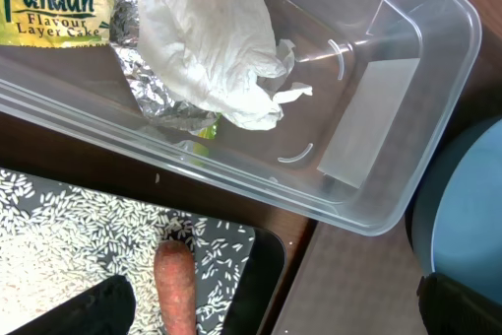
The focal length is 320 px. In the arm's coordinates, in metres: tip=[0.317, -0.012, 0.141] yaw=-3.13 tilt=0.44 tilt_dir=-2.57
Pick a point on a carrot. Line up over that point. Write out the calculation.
Carrot: pixel (174, 262)
Where the gripper would land: (195, 179)
Offset right in the image ≈ -0.021 m
Offset up in the image ≈ -0.049 m
Image right, in the arm's axes = (cos(yaw), sin(yaw)) = (cos(-3.13), sin(-3.13)) = (-1.000, -0.012)
Image up, in the arm's axes = (-sin(yaw), cos(yaw)) = (0.012, -1.000)
Move = offset right × image right + offset up × image up = -0.021 × (-1.000, -0.012) + (-0.049) × (0.012, -1.000) = (0.020, 0.049) m
Goal = tip + move = (0.317, -0.012) + (0.020, 0.049) = (0.337, 0.037) m
Distance to move = √(0.020² + 0.049²) = 0.053 m
Lined up to begin with (within 0.02 m)? 0.053 ≥ 0.02, so no
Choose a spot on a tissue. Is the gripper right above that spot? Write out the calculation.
Tissue: pixel (207, 43)
Where the gripper would land: (195, 179)
Offset right in the image ≈ -0.001 m
Offset up in the image ≈ 0.082 m
Image right, in the arm's axes = (cos(yaw), sin(yaw)) = (cos(-3.13), sin(-3.13)) = (-1.000, -0.012)
Image up, in the arm's axes = (-sin(yaw), cos(yaw)) = (0.012, -1.000)
Move = offset right × image right + offset up × image up = -0.001 × (-1.000, -0.012) + 0.082 × (0.012, -1.000) = (0.002, -0.082) m
Goal = tip + move = (0.317, -0.012) + (0.002, -0.082) = (0.319, -0.094) m
Distance to move = √(0.002² + (-0.082)²) = 0.082 m
Lined up (within 0.02 m)? 0.082 ≥ 0.02, so no
